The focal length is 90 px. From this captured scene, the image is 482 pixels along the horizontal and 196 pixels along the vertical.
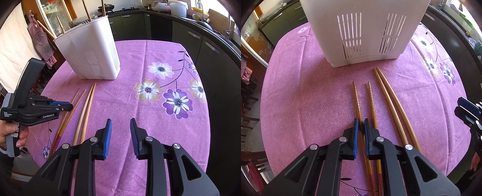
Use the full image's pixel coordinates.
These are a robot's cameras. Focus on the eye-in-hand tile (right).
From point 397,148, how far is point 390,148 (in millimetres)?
13

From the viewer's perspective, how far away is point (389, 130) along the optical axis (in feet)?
0.414

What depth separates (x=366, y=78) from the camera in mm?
147

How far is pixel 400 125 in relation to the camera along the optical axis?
0.124 m

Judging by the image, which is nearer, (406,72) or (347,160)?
(347,160)

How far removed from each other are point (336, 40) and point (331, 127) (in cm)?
11.8

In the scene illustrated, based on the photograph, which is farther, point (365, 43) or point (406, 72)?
point (406, 72)

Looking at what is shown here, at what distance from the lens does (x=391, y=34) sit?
0.316 ft

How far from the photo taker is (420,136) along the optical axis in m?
0.122

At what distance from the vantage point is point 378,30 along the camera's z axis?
0.290ft

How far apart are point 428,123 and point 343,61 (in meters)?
0.182

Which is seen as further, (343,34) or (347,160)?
(347,160)

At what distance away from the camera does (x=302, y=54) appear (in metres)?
0.164

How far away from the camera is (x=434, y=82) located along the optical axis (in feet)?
0.487

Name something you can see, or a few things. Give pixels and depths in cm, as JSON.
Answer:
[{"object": "white holder", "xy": [364, 33], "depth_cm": 9.0}]

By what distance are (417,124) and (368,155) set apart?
0.347 ft

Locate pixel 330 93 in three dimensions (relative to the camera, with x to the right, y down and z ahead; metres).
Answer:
(-0.047, -0.008, 0.139)

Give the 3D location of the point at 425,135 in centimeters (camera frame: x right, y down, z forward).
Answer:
(11.4, 6.4, 12.2)
